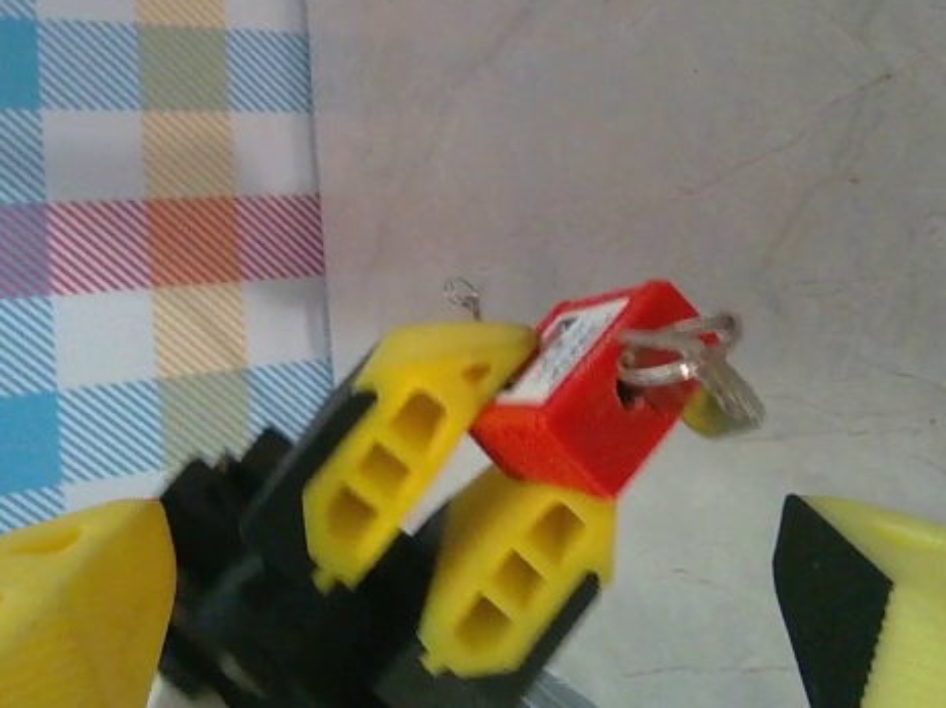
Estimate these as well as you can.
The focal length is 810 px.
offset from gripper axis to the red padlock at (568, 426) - right by 17 mm and down by 21 mm
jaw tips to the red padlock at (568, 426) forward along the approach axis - 46 mm
